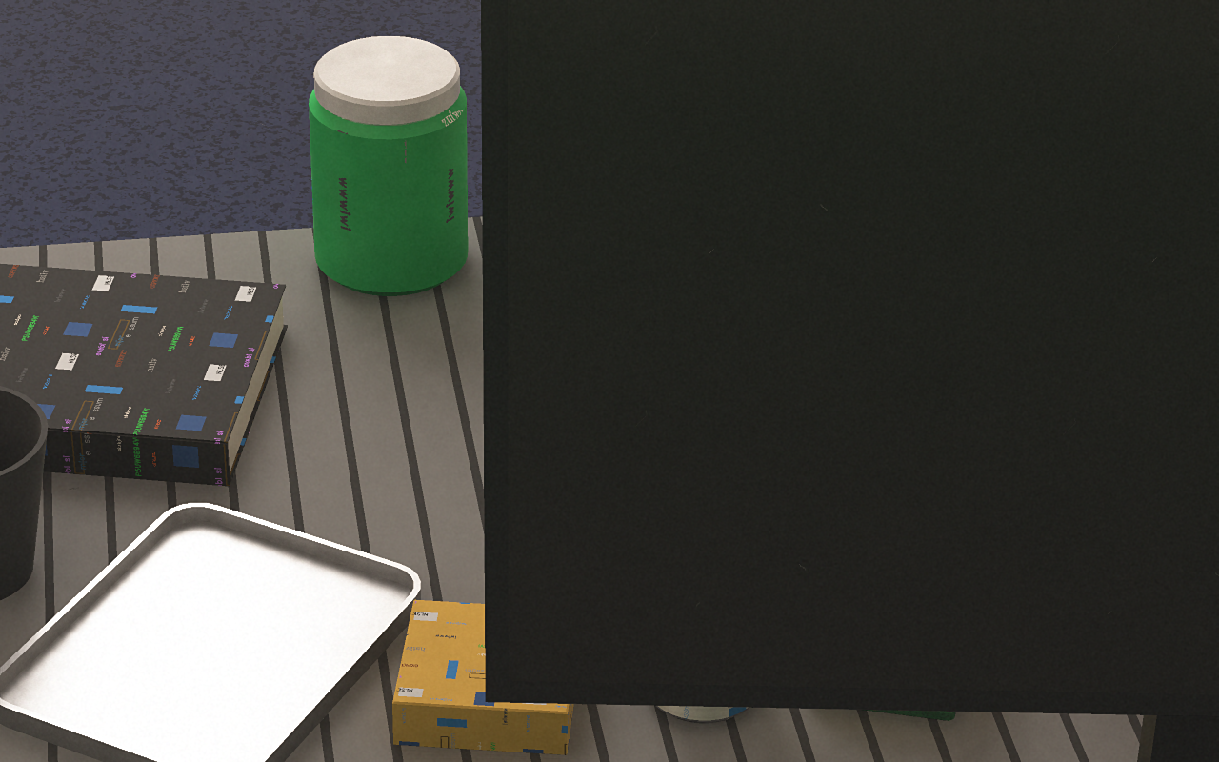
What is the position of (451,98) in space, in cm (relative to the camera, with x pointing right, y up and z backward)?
(-8.4, 15.1, -174.4)

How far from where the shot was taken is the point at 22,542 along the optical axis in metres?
1.545

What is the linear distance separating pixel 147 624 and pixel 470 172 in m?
1.694

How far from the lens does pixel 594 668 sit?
4.139 ft

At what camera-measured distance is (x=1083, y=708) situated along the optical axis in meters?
1.270

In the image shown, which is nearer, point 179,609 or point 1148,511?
point 1148,511

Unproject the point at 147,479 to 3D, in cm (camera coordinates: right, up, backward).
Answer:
(-23.2, -4.9, -164.0)

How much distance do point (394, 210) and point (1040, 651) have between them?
604 mm

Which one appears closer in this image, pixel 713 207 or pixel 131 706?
pixel 713 207

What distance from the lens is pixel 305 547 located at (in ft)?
5.199

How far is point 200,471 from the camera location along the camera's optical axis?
1.634 m

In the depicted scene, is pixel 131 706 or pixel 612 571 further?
pixel 131 706

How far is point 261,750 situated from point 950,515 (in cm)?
39.0

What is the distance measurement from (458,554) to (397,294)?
23.9 centimetres

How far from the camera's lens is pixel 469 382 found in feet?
5.640

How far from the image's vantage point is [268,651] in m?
1.522

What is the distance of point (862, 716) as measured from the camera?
149.3 centimetres
